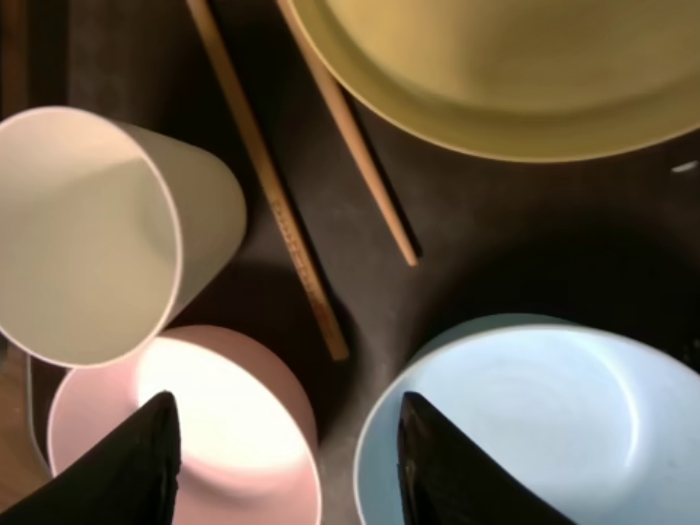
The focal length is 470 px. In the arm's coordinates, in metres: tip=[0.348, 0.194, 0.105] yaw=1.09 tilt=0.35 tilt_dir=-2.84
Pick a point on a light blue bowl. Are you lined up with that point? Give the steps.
Light blue bowl: pixel (605, 425)
Going straight down, the gripper lands at: (350, 295)
Error right in the picture ≈ 0.101 m
Error up in the picture ≈ -0.043 m
Picture right, in the arm's axes = (cos(yaw), sin(yaw)) = (cos(1.09), sin(1.09)) = (0.462, 0.887)
Picture up, in the arm's axes = (-sin(yaw), cos(yaw)) = (-0.887, 0.462)
Move = error right × picture right + error up × picture up = 0.101 × (0.462, 0.887) + (-0.043) × (-0.887, 0.462) = (0.085, 0.070) m
New position = tip + move = (0.348, 0.194) + (0.085, 0.070) = (0.433, 0.264) m
Length of the move = √(0.085² + 0.070²) = 0.110 m
Lined up (within 0.02 m)? 0.110 ≥ 0.02, so no
